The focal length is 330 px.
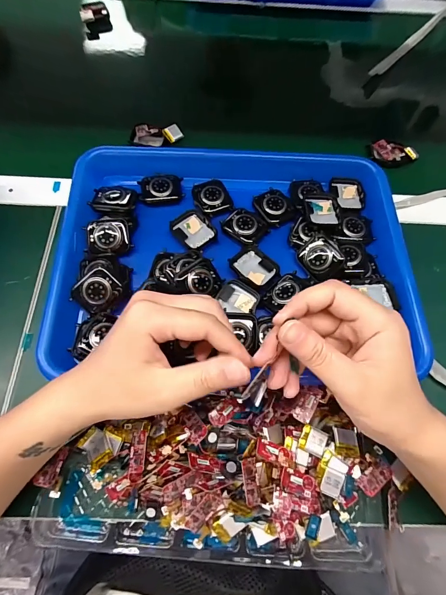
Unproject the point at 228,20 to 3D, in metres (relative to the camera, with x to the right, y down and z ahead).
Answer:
(0.010, -0.499, 0.588)

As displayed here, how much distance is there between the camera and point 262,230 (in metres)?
0.33

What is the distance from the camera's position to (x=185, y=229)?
0.34 metres

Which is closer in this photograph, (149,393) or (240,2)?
(149,393)

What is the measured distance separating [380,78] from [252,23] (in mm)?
273

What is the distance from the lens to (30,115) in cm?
133.7

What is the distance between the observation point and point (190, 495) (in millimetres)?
231

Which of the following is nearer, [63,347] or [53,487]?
[53,487]

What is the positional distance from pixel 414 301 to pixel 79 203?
1.076 ft

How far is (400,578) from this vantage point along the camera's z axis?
620mm

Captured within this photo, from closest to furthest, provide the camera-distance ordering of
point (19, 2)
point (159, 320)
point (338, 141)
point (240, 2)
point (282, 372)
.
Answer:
1. point (159, 320)
2. point (282, 372)
3. point (240, 2)
4. point (338, 141)
5. point (19, 2)

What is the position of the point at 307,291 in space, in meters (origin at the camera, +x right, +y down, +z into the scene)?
(0.052, -0.003, 0.200)

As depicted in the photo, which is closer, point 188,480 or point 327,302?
point 327,302

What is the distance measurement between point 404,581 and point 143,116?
1.37m

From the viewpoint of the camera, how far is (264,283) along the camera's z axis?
30.8 centimetres

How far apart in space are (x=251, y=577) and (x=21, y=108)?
165.1 cm

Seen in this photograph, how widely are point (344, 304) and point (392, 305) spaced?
131 millimetres

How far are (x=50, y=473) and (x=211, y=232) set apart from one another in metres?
0.25

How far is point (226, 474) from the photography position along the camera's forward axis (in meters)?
0.23

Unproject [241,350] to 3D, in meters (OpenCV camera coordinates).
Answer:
(0.012, 0.034, 0.206)

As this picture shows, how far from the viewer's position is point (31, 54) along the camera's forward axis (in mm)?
1229

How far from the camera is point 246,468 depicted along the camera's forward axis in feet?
0.77

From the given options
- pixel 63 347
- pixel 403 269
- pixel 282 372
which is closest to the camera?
pixel 282 372
